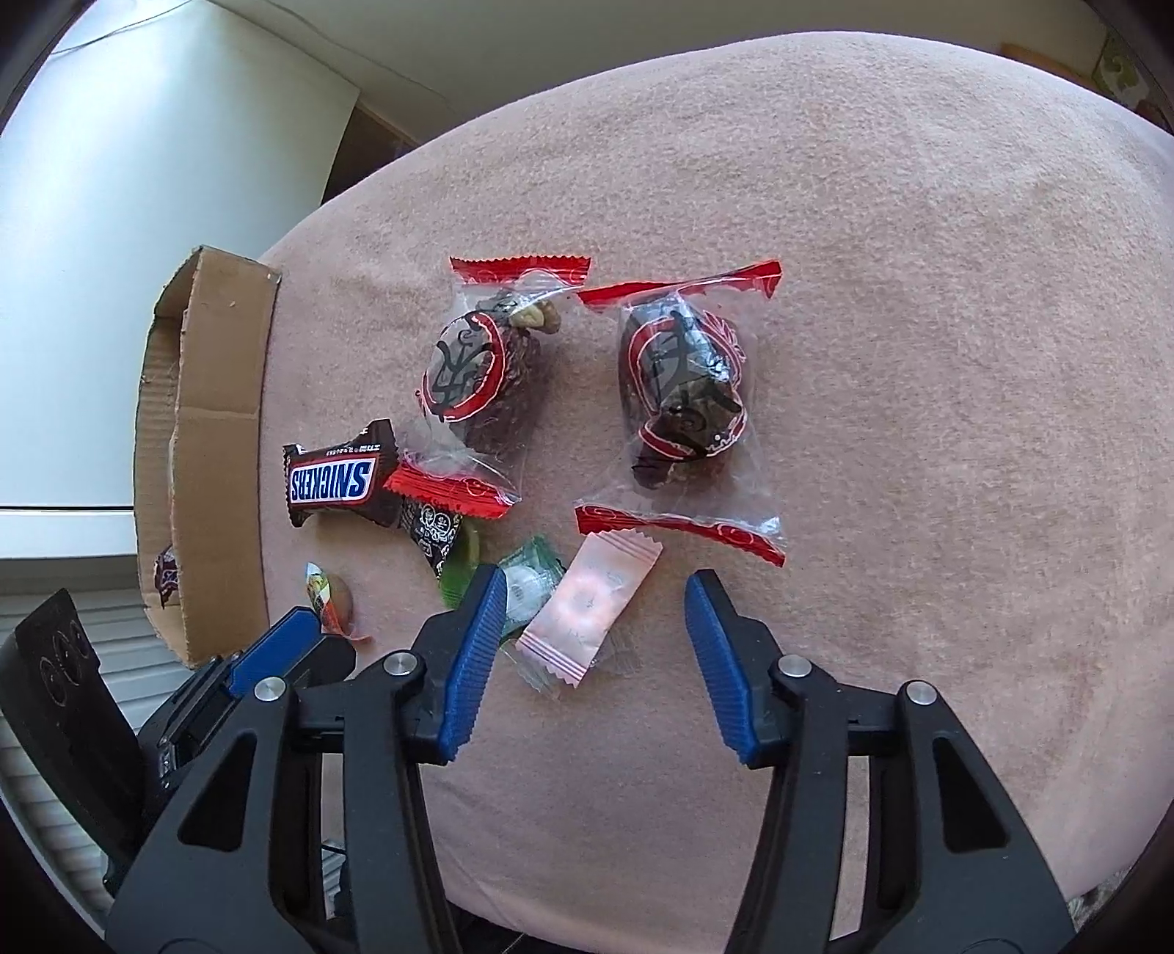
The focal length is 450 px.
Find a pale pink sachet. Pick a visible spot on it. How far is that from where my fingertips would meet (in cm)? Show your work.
Where the fingertips would meet: at (592, 590), depth ≈ 12.9 cm
Pale pink sachet: at (613, 561), depth ≈ 12.8 cm
Ahead = object depth - fingertip depth = 12.8 - 12.9 = -0.1 cm
Right of the fingertips ≈ 0.6 cm
Down from the fingertips ≈ -0.9 cm
Total distance = sqrt(ahead^2 + right^2 + down^2) = sqrt((-0.1)^2 + 0.6^2 + (-0.9)^2) = 1.1 cm
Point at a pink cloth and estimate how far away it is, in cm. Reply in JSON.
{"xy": [963, 415], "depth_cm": 9.1}
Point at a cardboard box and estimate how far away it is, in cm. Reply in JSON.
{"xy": [213, 312], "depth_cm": 18.4}
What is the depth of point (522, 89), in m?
0.48
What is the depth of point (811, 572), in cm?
10.9
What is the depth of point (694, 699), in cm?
12.0
